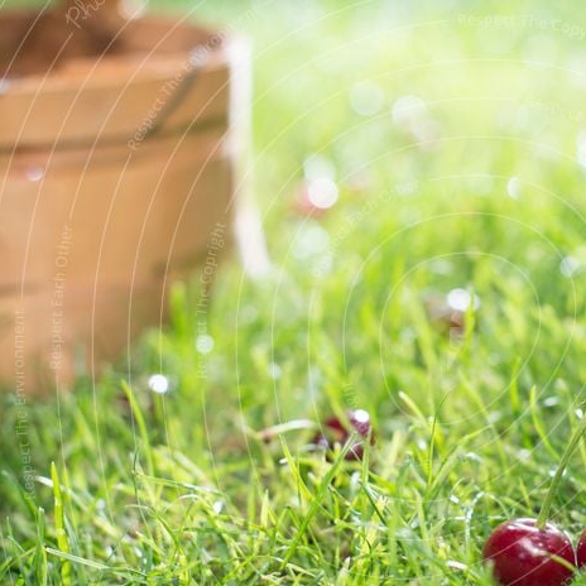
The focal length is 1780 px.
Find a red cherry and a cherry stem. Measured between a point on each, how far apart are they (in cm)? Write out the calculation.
Red cherry: at (531, 558), depth: about 46.9 cm
Cherry stem: at (572, 445), depth: about 45.9 cm
Offset in the image plane: about 3.2 cm
Depth offset = 46.9 - 45.9 = 1.0 cm
Distance = sqrt(offset in the image plane^2 + depth offset^2) = sqrt(3.2^2 + 1.0^2) = 3.4 cm
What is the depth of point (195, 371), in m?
0.609
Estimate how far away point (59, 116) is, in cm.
59.1
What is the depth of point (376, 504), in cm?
50.1
